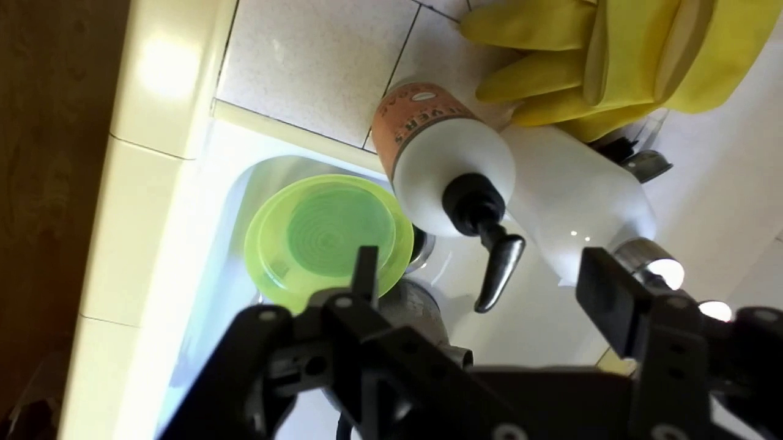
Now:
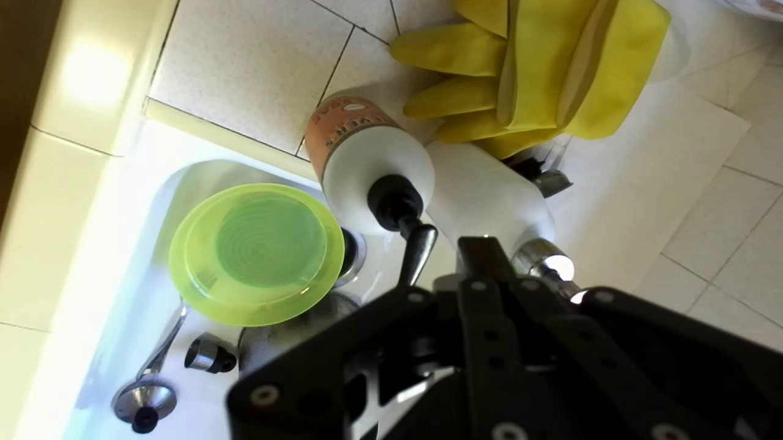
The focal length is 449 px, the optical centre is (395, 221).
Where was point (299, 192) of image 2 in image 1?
[366, 182]
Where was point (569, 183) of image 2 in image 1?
[668, 165]
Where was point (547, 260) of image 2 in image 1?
[651, 265]
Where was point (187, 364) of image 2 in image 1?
hidden
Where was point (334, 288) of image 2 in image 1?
[404, 275]
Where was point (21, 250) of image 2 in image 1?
[110, 252]
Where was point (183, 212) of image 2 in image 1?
[255, 205]
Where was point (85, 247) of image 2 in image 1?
[166, 247]
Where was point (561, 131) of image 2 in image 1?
[660, 105]
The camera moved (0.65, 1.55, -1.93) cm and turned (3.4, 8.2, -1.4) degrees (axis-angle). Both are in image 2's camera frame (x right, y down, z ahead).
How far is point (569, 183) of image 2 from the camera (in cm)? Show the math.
Match in image 1: (668, 165)
Lens distortion: small
With the camera's turn undone = (668, 165) rotated by (-3.4, -8.2, 1.4) degrees = (586, 200)
Shift in x = 586 − 569 = 17 px
Pixels from centre = 586 − 395 = 191 px
Depth = (focal length × move right − pixels from centre × move ahead) ÷ shift = (449 × 0.65 − 191 × (-1.93)) ÷ 17 = (291.85 − (-368.63)) ÷ 17 = 660.48 ÷ 17 = 38.9 cm
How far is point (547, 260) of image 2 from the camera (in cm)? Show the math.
Match in image 1: (651, 265)
Lens distortion: small
With the camera's turn undone = (651, 265) rotated by (-3.4, -8.2, 1.4) degrees = (572, 293)
Shift in y = 293 − 260 = 33 px
Pixels from centre = 293 − 221 = 72 px
Depth = (focal length × move down − pixels from centre × move ahead) ÷ shift = (449 × 1.55 − 72 × (-1.93)) ÷ 33 = (695.95 − (-138.96)) ÷ 33 = 834.91 ÷ 33 = 25.3 cm
